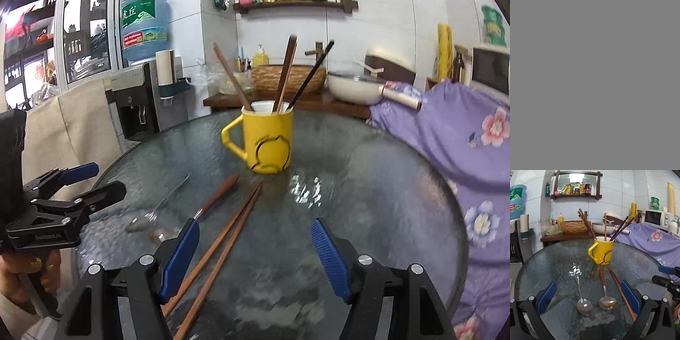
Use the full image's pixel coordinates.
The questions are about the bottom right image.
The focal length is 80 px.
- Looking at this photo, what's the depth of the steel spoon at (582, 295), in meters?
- About 0.198 meters.
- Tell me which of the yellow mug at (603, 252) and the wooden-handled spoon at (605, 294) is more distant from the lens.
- The yellow mug.
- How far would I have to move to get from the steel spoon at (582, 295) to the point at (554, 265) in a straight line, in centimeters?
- About 19.4 centimeters.
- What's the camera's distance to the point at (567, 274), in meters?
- About 0.275 meters.
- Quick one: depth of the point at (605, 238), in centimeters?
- About 35.5 centimeters.
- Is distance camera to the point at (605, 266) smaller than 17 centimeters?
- No.
